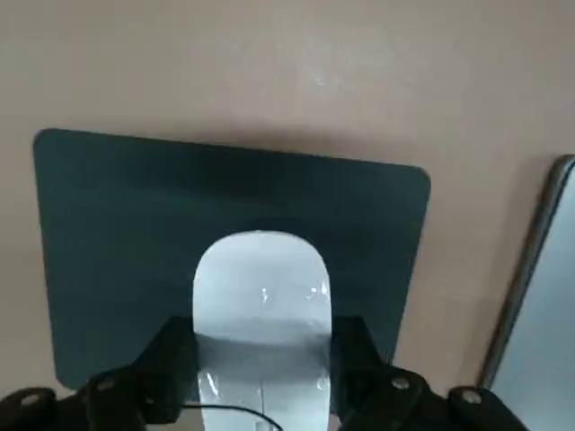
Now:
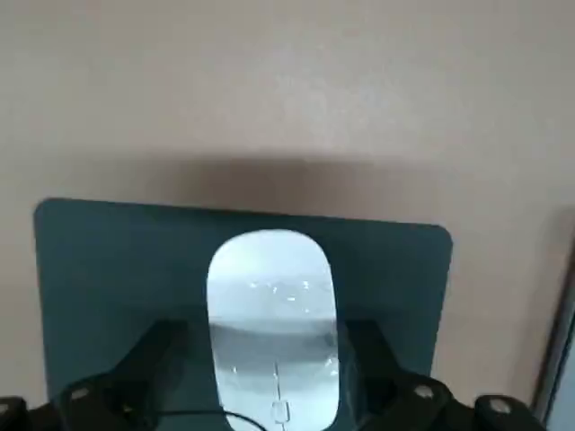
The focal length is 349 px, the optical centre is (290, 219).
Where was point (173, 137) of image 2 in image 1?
[169, 74]
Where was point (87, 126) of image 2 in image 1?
[85, 59]
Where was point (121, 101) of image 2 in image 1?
[118, 34]
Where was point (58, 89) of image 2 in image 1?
[55, 19]
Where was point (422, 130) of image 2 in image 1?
[408, 75]
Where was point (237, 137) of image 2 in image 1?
[231, 76]
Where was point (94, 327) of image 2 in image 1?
[93, 257]
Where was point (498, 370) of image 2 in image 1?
[466, 307]
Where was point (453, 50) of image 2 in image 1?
out of view
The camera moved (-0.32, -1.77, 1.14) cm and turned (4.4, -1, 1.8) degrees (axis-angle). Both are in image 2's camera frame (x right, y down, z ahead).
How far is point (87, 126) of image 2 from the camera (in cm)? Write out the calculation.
Match in image 1: (85, 59)
Lens distortion: small
Without the rotation = (85, 59) rotated by (-4.4, 1, -1.8) degrees = (95, 98)
Disparity in y = 98 - 126 = -28 px
Pixels from centre = 98 - 219 = -121 px
Depth = (focal length * move down - pixels from centre * move ahead) / disparity = (349 * (-1.77) - (-121) * 1.14) / (-28) = (-617.73 - (-137.94)) / (-28) = -479.79 / (-28) = 17.1 cm
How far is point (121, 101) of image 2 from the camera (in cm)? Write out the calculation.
Match in image 1: (118, 34)
Lens distortion: small
Without the rotation = (118, 34) rotated by (-4.4, 1, -1.8) degrees = (126, 73)
Disparity in y = 73 - 101 = -28 px
Pixels from centre = 73 - 219 = -146 px
Depth = (focal length * move down - pixels from centre * move ahead) / disparity = (349 * (-1.77) - (-146) * 1.14) / (-28) = (-617.73 - (-166.44)) / (-28) = -451.29 / (-28) = 16.1 cm
